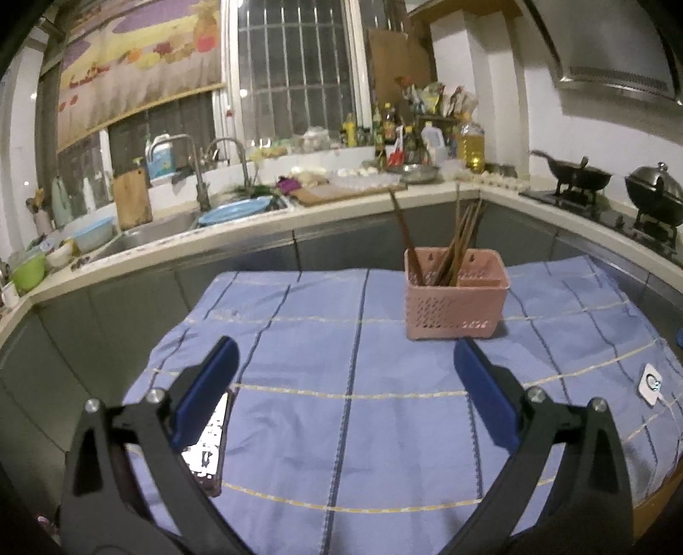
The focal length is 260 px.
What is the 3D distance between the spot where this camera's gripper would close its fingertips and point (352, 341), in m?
0.294

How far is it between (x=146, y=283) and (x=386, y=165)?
3.813 ft

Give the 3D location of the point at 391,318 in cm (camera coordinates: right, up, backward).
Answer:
(8.1, -8.6, -46.1)

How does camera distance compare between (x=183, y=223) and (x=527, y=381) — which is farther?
(x=183, y=223)

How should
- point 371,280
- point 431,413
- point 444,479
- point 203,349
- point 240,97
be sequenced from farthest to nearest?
1. point 240,97
2. point 371,280
3. point 203,349
4. point 431,413
5. point 444,479

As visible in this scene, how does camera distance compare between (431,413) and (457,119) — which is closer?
(431,413)

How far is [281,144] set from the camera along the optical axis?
3.930 ft

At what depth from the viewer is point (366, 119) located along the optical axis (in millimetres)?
1261

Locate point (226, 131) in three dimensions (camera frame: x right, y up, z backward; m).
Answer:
(-0.557, 0.648, -1.019)

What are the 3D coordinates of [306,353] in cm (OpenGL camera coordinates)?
(-6.2, -13.1, -39.4)

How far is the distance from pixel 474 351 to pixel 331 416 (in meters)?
0.263

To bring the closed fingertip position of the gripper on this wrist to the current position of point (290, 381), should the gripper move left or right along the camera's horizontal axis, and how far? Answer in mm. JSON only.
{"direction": "left", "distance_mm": 78}

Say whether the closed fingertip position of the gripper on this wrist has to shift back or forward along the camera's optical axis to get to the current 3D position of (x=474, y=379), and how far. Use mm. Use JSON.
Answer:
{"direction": "back", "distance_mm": 40}

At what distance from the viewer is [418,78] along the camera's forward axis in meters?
1.241

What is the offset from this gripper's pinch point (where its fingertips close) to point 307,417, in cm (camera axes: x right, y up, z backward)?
(-4.8, -15.4, -16.5)

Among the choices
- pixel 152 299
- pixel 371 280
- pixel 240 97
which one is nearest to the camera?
pixel 371 280

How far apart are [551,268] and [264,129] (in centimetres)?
140.7

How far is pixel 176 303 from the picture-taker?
2.266 feet

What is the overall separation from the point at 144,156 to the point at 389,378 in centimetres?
135.8

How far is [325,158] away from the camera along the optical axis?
3.918 feet

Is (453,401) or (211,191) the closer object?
(453,401)

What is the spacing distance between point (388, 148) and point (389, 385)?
1.219 metres

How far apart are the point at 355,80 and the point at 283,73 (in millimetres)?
407

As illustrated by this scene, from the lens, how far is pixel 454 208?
3.051 ft

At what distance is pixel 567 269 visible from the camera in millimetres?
518

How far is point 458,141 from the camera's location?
1.061 m

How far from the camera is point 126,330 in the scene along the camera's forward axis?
25.49 inches
